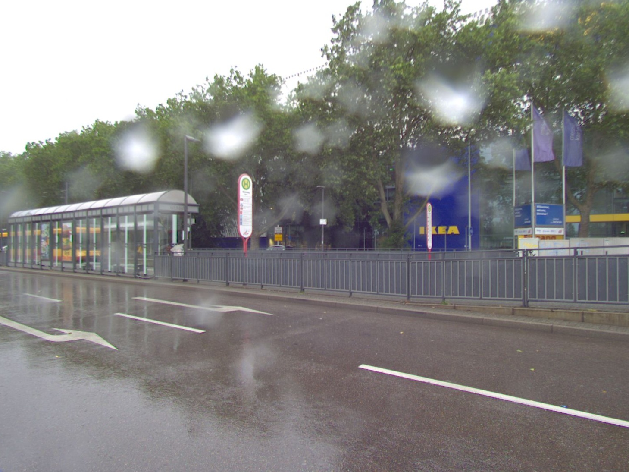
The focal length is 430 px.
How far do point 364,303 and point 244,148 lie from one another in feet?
108

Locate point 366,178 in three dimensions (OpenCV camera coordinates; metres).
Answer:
(3.80, -4.07, 31.69)

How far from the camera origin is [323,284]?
9932 mm

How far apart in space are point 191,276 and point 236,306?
2.39 meters

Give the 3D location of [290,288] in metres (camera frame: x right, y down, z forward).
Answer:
(-0.60, 1.26, 10.69)

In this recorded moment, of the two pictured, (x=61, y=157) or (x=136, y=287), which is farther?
(x=61, y=157)

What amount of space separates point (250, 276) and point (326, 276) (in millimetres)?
2598

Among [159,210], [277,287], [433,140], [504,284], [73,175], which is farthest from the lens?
[73,175]

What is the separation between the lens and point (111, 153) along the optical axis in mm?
51643

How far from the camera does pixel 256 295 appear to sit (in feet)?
34.3

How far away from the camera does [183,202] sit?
15.6 m

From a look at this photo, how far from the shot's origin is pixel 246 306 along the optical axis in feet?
38.2

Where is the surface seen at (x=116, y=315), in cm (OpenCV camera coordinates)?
(-839, 328, 1809)

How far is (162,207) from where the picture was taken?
14998 mm

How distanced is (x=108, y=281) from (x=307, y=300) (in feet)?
31.2

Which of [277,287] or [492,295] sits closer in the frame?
[492,295]

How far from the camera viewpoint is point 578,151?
30.8 m

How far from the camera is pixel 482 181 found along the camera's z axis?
1506 inches

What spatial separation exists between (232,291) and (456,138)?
21163mm

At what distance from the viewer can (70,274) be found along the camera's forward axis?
64.0 feet

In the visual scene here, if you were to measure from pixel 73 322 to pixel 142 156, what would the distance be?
90.1 ft

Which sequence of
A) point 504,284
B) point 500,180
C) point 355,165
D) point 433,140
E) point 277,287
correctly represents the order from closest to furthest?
point 504,284 → point 277,287 → point 433,140 → point 355,165 → point 500,180

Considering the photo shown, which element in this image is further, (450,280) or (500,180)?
(500,180)
